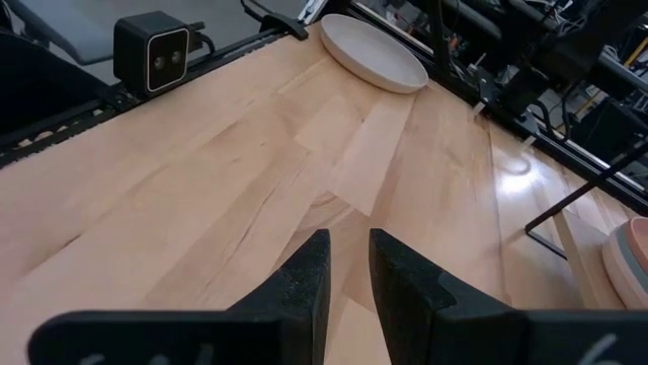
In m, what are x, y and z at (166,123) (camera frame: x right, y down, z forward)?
(-0.114, -0.045, 0.240)

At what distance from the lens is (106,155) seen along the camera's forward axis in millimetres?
201

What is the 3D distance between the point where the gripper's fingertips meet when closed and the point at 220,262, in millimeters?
108

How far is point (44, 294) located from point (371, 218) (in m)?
0.21

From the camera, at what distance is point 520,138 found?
57.1 centimetres

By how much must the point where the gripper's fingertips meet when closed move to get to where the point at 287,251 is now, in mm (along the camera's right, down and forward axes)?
(-33, 25, 103)

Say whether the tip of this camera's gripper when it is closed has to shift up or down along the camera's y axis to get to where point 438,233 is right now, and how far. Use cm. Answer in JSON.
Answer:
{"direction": "down", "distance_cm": 2.5}

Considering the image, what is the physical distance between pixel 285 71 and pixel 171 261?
0.26 meters

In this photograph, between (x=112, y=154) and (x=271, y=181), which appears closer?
(x=112, y=154)

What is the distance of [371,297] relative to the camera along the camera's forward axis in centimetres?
21.7

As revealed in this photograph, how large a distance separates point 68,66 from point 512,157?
21.33 inches

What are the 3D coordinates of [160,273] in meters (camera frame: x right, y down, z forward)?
(-0.084, 0.046, 0.170)

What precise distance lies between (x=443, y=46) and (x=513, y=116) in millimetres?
170

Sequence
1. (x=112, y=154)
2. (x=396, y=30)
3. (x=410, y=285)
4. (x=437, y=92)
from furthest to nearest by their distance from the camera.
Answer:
(x=396, y=30)
(x=437, y=92)
(x=112, y=154)
(x=410, y=285)

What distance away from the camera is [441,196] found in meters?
0.34

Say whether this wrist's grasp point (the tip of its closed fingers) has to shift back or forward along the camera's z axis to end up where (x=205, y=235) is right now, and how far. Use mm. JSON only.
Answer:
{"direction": "forward", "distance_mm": 86}

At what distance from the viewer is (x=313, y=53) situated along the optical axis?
0.43 meters

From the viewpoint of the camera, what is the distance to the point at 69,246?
15.9 cm

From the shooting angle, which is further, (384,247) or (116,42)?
(116,42)

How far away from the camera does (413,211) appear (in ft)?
0.98

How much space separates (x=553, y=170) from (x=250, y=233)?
54.7cm

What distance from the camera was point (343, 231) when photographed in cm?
24.6

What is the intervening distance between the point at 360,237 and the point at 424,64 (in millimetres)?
427

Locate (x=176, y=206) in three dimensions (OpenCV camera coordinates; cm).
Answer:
(-8.8, 1.3, 19.9)

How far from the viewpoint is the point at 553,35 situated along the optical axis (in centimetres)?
48.7

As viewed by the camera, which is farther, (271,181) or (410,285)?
(271,181)

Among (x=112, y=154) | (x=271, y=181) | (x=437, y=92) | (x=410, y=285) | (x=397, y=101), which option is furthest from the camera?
(x=437, y=92)
